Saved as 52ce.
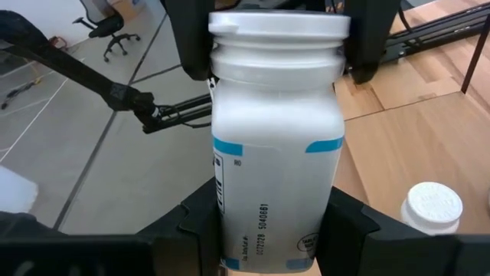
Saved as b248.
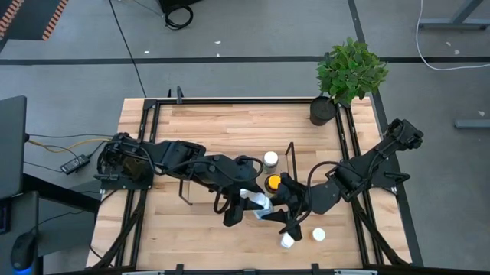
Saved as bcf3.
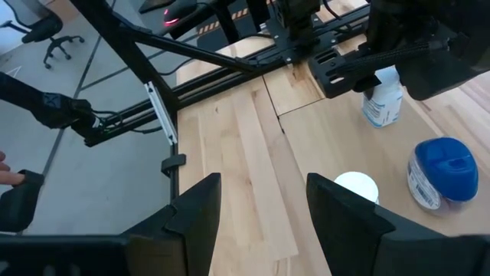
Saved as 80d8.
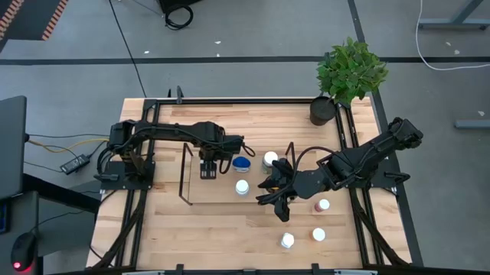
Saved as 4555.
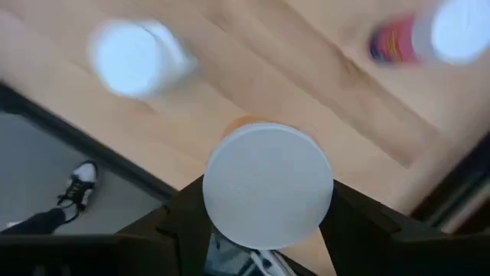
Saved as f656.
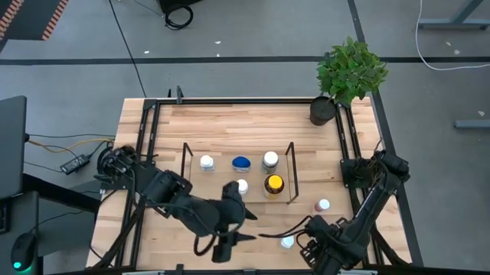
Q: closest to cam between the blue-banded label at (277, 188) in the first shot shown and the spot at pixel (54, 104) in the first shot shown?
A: the blue-banded label at (277, 188) in the first shot shown
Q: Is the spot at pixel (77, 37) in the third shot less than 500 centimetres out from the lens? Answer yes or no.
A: yes
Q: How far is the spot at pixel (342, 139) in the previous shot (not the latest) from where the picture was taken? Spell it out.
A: twenty-four centimetres
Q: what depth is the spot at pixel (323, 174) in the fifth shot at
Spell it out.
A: eight centimetres
